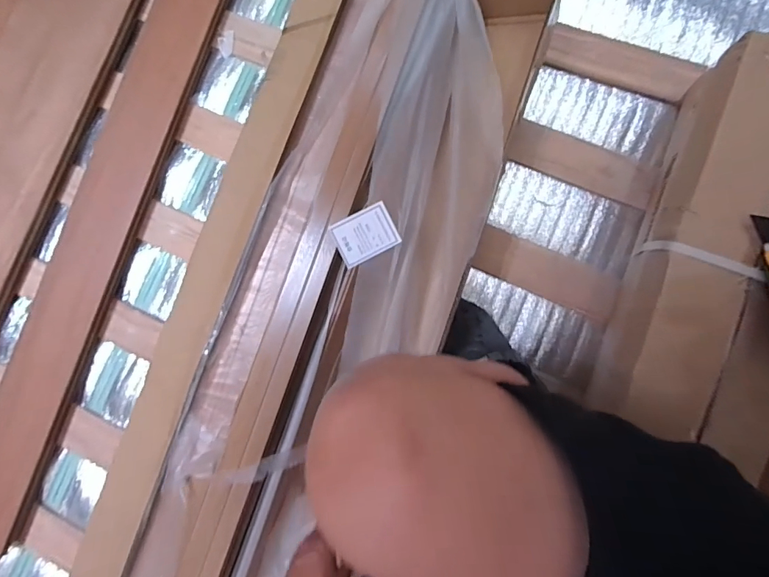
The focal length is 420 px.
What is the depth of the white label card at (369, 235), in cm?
58.8
